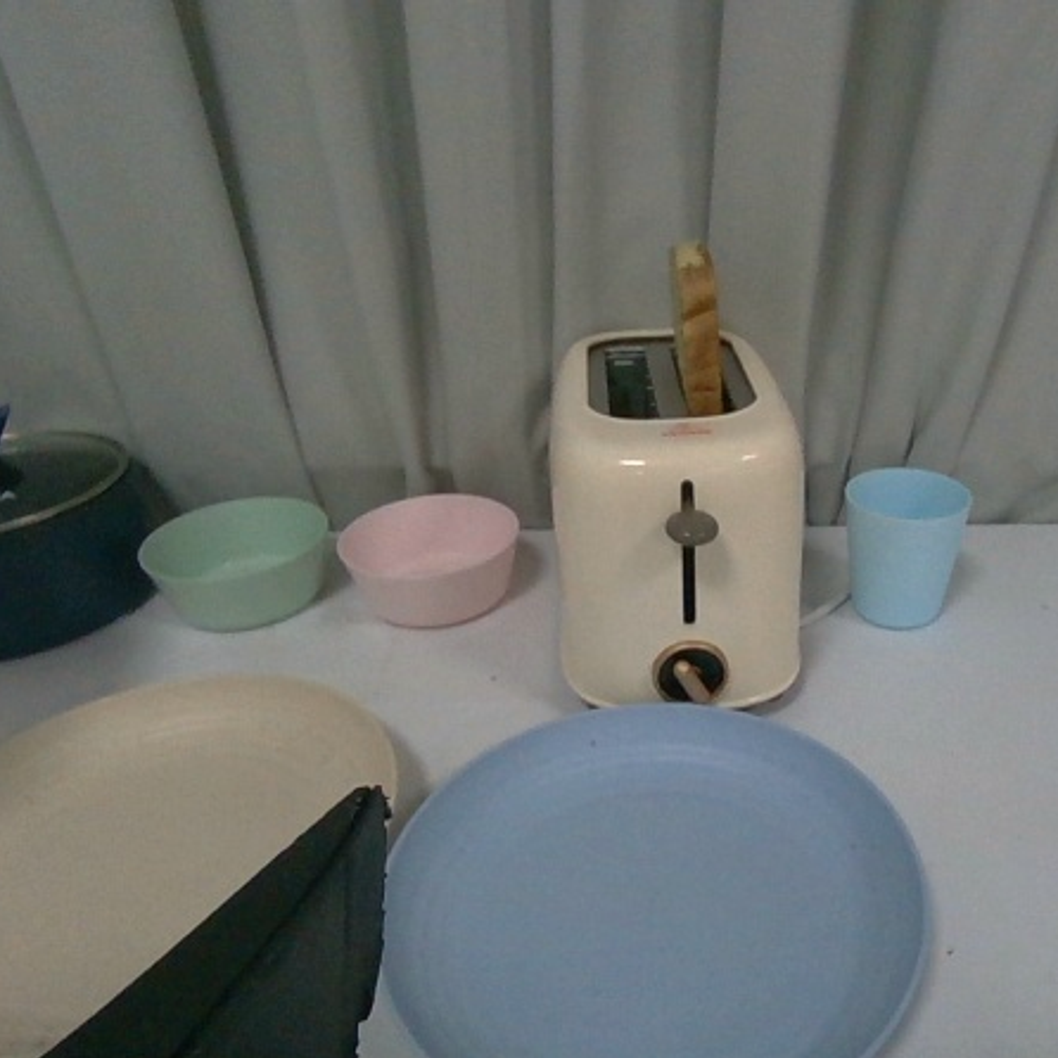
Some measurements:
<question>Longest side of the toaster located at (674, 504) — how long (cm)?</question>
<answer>About 19.5 cm</answer>
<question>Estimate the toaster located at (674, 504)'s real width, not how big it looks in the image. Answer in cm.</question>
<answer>About 12.7 cm</answer>
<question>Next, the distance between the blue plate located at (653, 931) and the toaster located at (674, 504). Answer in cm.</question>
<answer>About 19.2 cm</answer>
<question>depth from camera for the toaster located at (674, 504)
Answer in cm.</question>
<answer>About 44.9 cm</answer>
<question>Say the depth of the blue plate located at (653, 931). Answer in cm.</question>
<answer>About 39.7 cm</answer>
